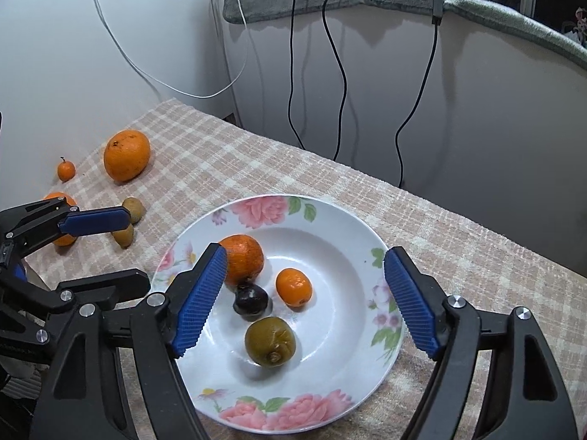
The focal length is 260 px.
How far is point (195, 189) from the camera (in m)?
0.270
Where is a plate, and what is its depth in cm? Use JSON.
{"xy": [347, 331], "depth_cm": 14.7}
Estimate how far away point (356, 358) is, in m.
0.128
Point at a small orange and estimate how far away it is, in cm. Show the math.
Pixel: (293, 286)
Endpoints: (279, 296), (307, 277)
Apparent size = √((307 − 279)² + (296 − 277)²) = 34 px
Physical size ≈ 2.3 cm
Depth = focal length × physical size / apparent size = 260 × 2.3 / 34 = 17.6 cm
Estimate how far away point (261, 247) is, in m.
0.200
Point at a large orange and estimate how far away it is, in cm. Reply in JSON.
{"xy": [127, 154], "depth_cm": 26.5}
